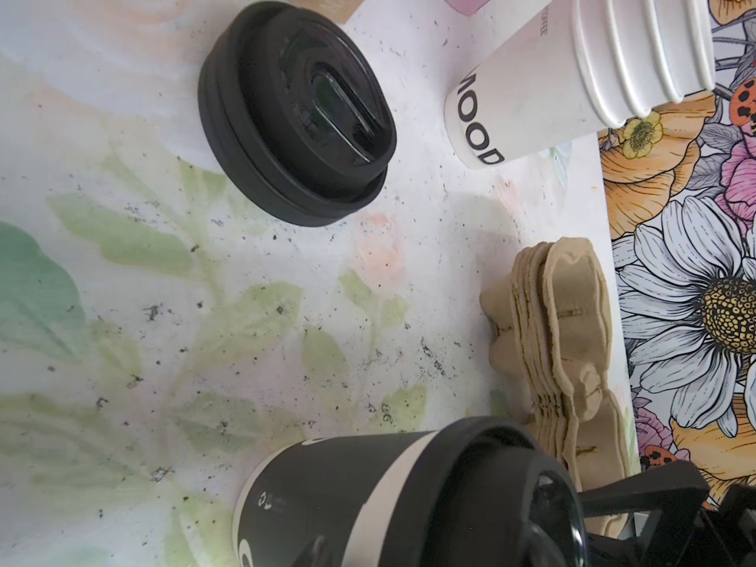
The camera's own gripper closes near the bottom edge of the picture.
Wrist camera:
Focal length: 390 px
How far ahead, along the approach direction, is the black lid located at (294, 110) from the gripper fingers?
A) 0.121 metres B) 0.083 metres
A)
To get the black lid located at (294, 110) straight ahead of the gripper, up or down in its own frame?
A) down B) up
B)
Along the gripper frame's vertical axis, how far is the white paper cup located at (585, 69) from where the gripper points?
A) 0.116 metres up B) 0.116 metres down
A)
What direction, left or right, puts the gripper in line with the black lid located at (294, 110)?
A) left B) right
A)
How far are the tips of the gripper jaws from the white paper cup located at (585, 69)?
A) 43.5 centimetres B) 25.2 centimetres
B)
